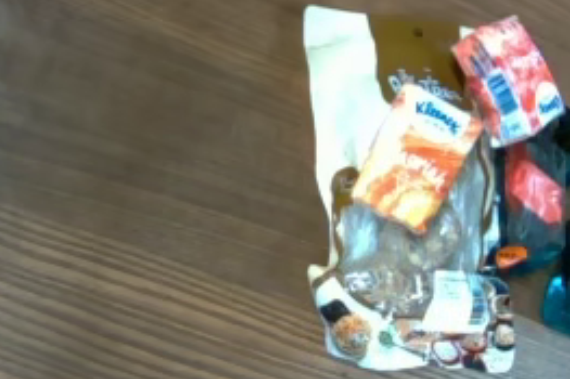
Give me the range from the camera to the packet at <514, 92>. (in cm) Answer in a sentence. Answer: The range from the camera to the packet at <514, 92> is 43.1 cm.
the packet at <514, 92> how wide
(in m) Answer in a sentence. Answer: Side to side, the width of the packet at <514, 92> is about 0.052 m.
